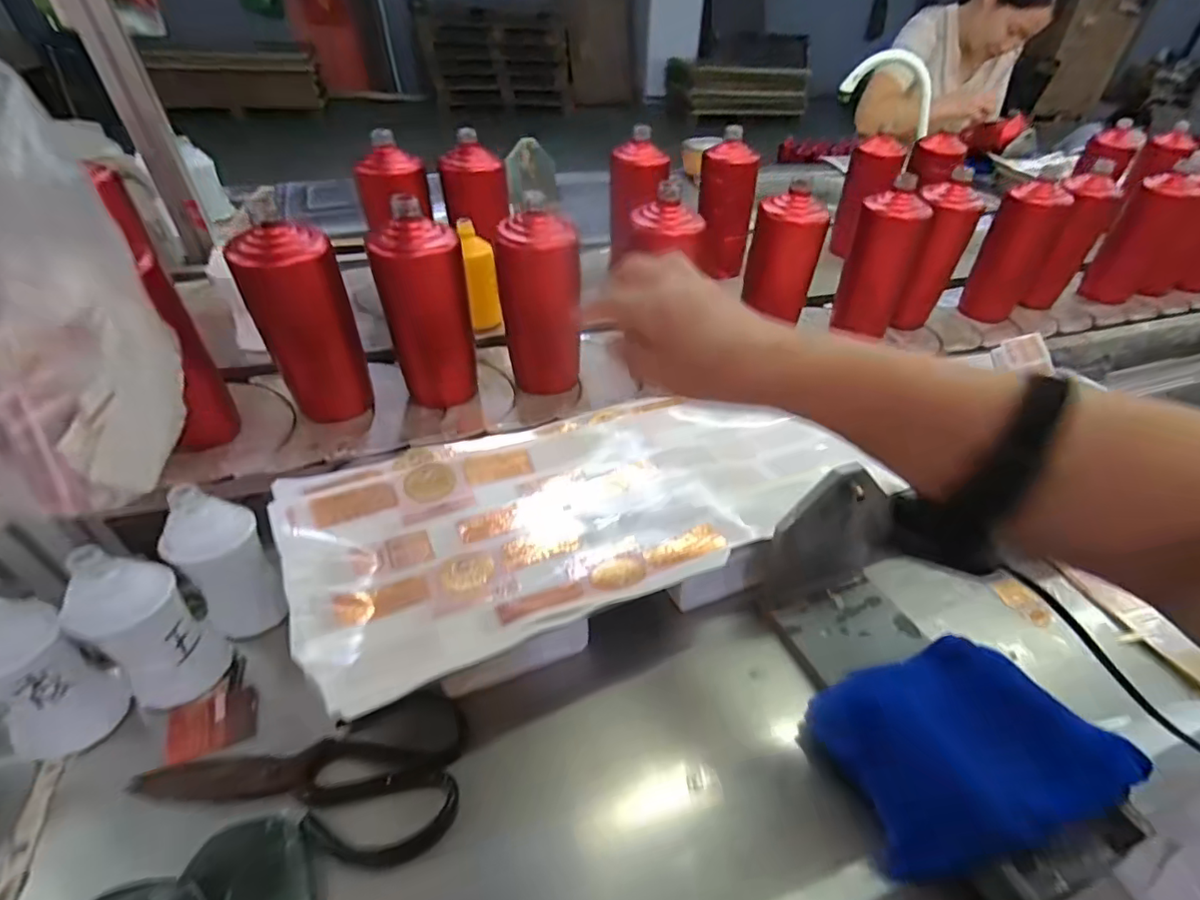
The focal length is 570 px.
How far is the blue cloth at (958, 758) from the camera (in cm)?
36.1
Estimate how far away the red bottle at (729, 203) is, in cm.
85.9
